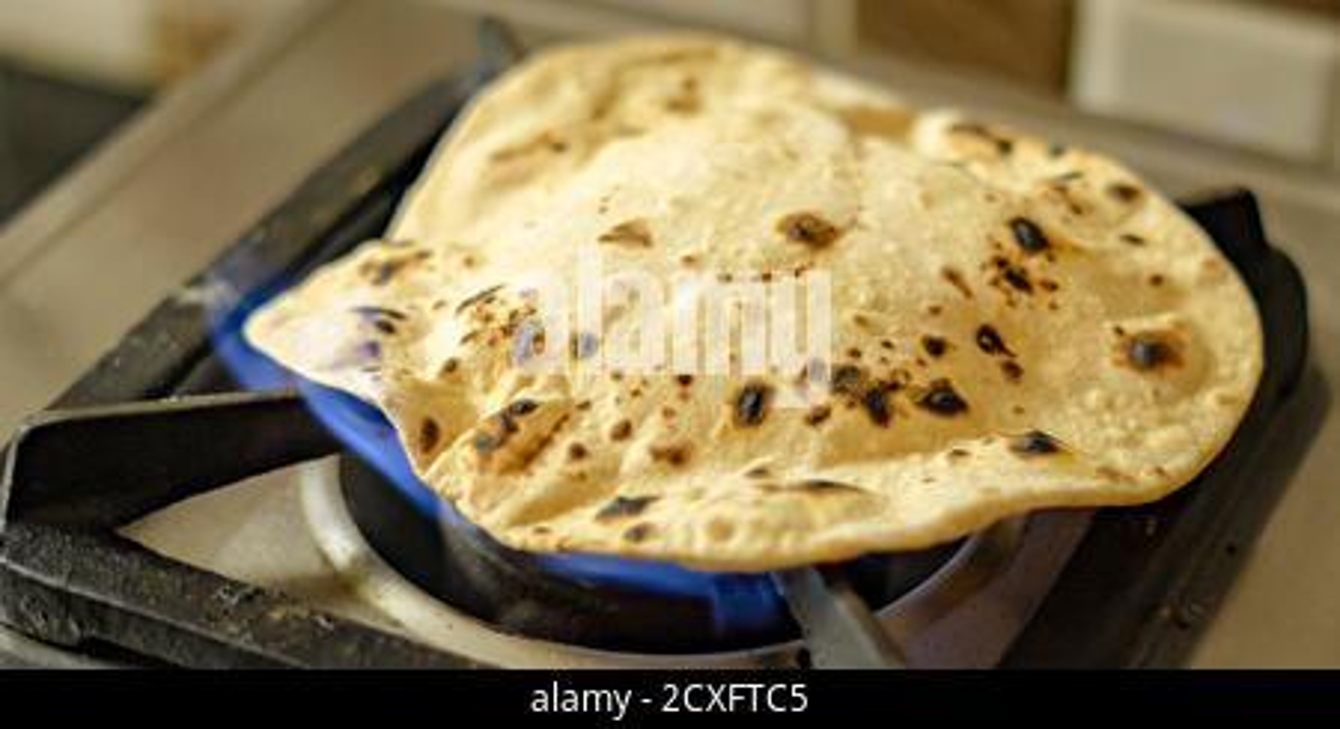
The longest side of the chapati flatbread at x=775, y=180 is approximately 18.5 cm.
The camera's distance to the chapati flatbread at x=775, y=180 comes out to 64.3 cm.
